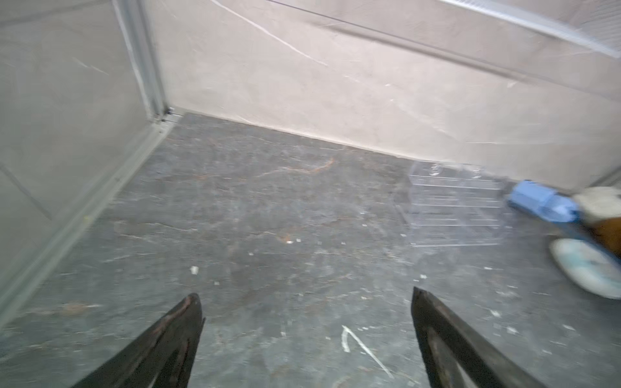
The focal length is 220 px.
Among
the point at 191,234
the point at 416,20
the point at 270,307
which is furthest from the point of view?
the point at 416,20

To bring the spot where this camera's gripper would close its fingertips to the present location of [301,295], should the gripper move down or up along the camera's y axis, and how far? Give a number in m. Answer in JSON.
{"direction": "down", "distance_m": 0.086}

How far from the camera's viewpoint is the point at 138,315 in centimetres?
23.7

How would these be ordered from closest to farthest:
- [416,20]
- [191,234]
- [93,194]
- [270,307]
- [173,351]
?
[173,351] → [270,307] → [191,234] → [93,194] → [416,20]

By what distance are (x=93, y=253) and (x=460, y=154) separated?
76.0 cm

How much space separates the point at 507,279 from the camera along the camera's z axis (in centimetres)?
36.9

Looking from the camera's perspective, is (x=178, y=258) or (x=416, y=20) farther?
(x=416, y=20)

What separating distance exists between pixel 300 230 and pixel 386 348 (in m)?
0.181

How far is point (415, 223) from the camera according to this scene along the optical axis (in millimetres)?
412

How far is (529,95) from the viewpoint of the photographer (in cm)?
47.8

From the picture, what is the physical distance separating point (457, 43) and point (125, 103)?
2.158 feet

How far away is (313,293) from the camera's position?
0.290m

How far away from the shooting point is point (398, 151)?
0.585 meters

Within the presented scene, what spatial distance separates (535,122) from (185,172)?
778 millimetres

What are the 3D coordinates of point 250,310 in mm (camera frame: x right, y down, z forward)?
(-72, 143, 261)

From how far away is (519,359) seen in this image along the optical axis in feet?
0.942

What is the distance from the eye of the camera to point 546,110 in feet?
1.635

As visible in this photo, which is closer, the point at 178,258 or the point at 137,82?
the point at 178,258

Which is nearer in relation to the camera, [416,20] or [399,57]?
[416,20]

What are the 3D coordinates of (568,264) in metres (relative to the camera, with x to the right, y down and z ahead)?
(0.478, 0.140, 0.402)

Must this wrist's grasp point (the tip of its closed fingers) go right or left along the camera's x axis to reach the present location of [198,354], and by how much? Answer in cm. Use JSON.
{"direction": "left", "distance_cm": 11.6}

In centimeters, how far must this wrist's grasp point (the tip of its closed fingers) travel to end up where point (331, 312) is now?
21.3

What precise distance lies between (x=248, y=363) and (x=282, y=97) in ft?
1.487

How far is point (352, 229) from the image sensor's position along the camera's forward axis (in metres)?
0.373

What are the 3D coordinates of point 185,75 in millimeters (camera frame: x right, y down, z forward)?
(-274, -223, 476)

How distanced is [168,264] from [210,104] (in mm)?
368

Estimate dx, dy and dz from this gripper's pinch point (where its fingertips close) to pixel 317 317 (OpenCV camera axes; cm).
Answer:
(1.0, 10.6, 17.7)
